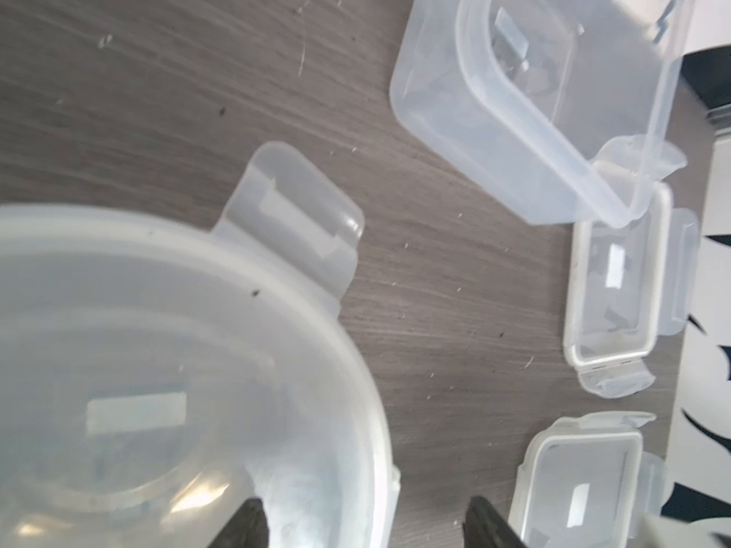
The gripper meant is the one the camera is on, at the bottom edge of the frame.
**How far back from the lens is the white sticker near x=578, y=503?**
About 355mm.

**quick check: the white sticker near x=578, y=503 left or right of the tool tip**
Right.

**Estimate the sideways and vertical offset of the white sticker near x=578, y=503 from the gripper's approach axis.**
Right by 217mm and down by 225mm.

